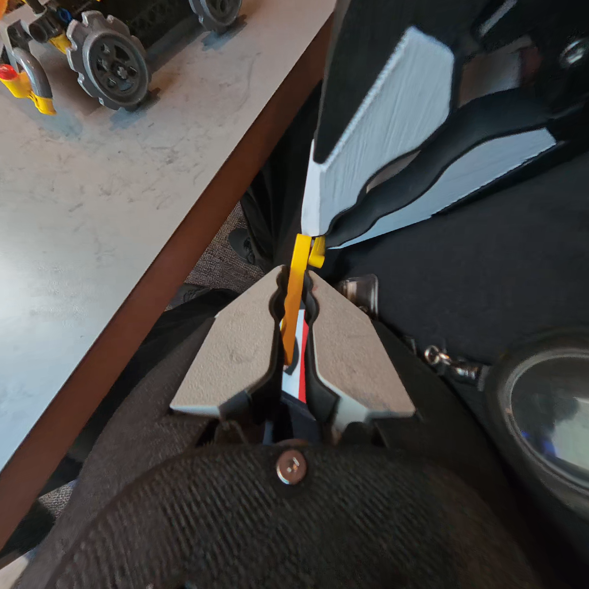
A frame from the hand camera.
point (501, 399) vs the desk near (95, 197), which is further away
the desk near (95, 197)
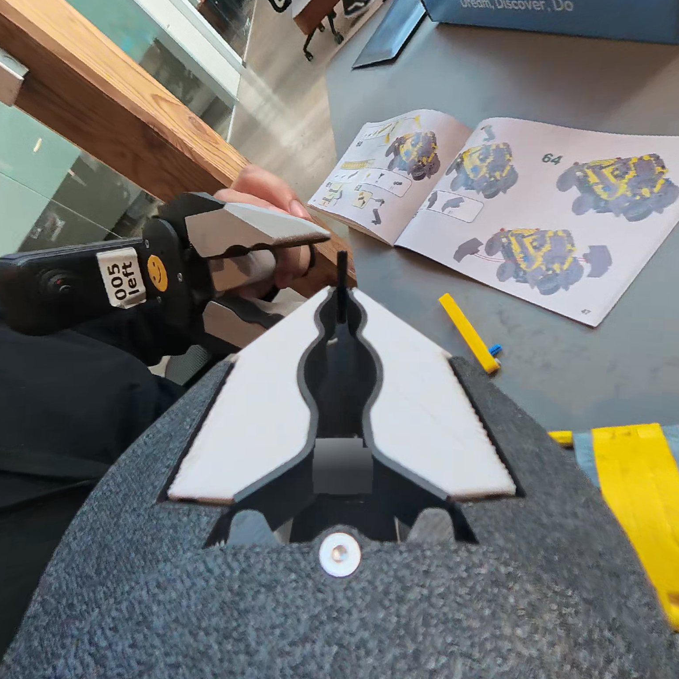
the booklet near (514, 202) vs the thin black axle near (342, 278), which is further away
the booklet
